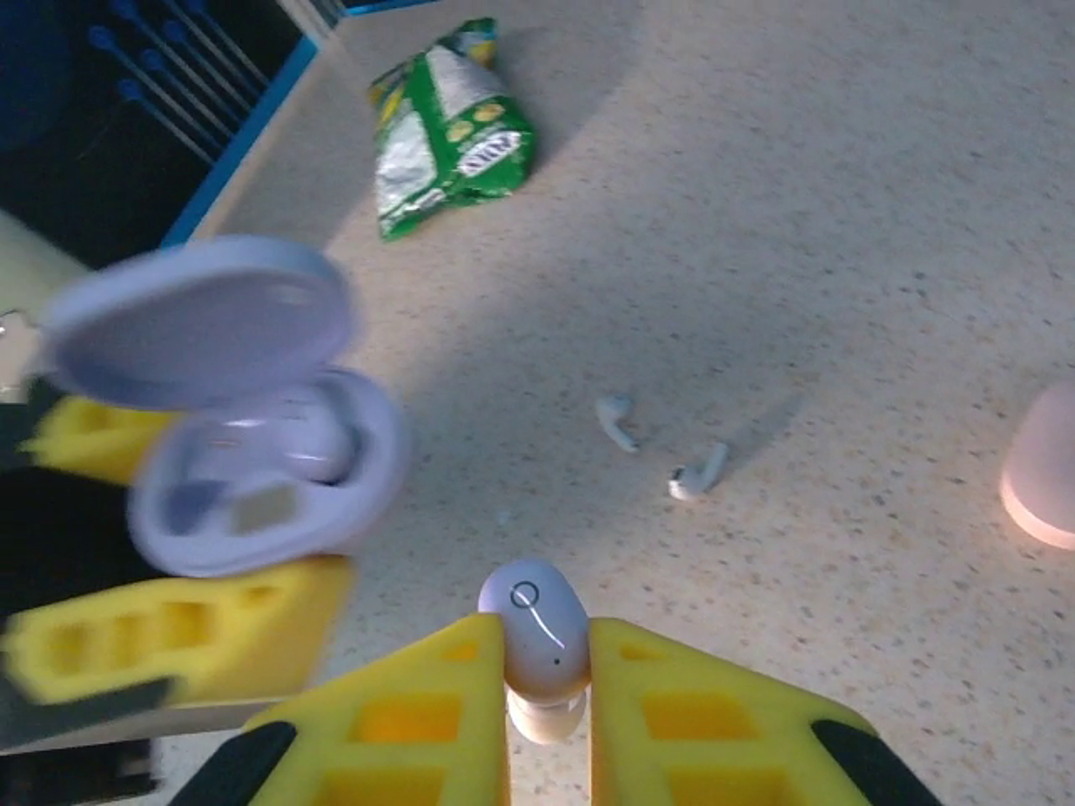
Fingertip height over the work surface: 183 mm
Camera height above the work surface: 273 mm
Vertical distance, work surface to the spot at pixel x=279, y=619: 174 mm
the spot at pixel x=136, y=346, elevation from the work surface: 210 mm
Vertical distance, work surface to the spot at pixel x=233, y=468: 187 mm
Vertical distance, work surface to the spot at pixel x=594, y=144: 0 mm
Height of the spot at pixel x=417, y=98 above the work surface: 41 mm
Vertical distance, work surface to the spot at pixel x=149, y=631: 184 mm
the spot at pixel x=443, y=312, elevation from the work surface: 0 mm
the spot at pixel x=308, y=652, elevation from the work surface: 160 mm
